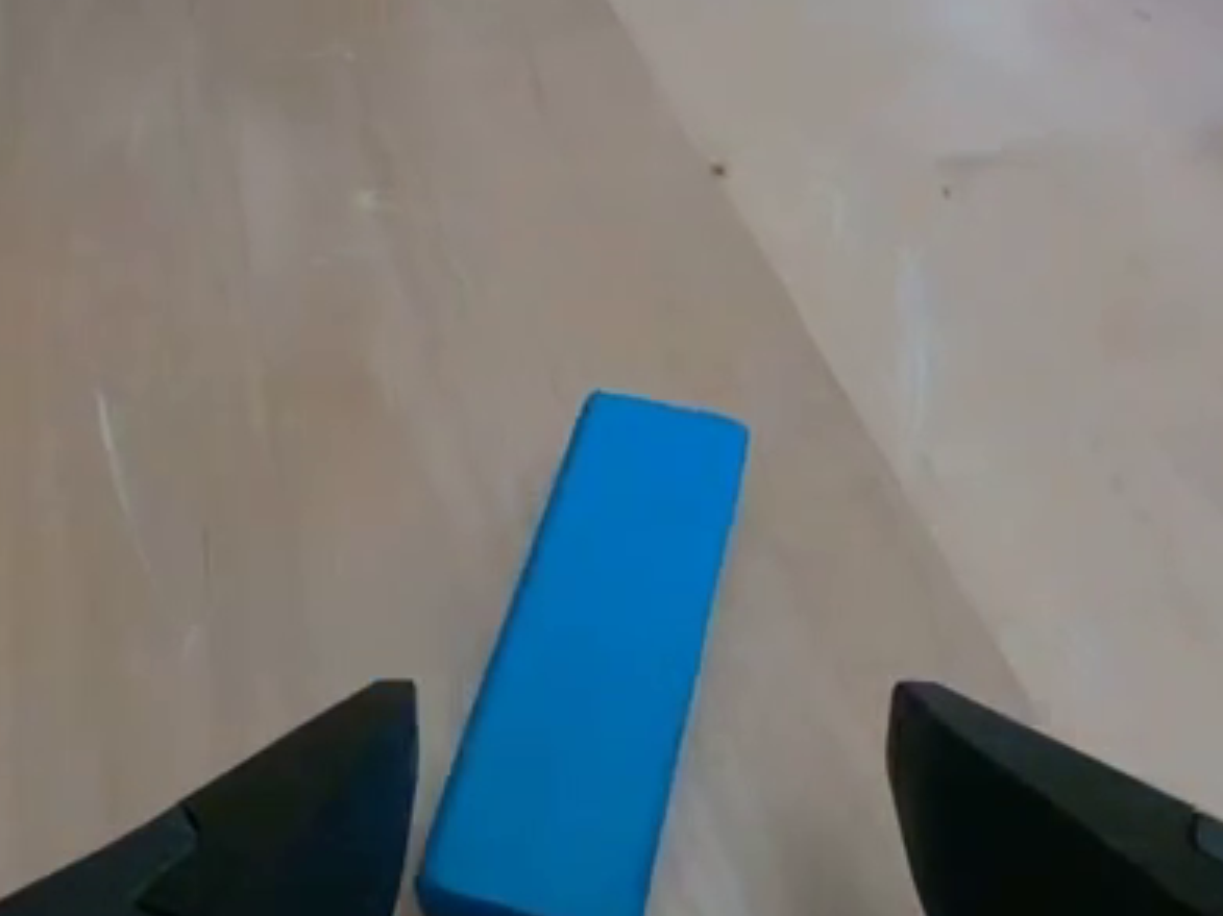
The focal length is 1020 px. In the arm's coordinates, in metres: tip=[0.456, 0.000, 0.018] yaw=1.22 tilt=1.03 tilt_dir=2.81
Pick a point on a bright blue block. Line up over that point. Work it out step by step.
Bright blue block: pixel (589, 670)
Going straight down, the gripper lands at: (649, 760)
Gap right in the picture ≈ -0.007 m
Gap up in the picture ≈ 0.012 m
Picture right, in the arm's axes = (cos(yaw), sin(yaw)) = (cos(1.22), sin(1.22)) = (0.344, 0.939)
Picture up, in the arm's axes = (-sin(yaw), cos(yaw)) = (-0.939, 0.344)
Move = gap right × picture right + gap up × picture up = -0.007 × (0.344, 0.939) + 0.012 × (-0.939, 0.344) = (-0.014, -0.002) m
Goal = tip + move = (0.456, 0.000) + (-0.014, -0.002) = (0.442, -0.002) m
Length of the move = √((-0.014)² + (-0.002)²) = 0.014 m
Lined up before moving (within 0.02 m)? 0.014 < 0.02, so yes
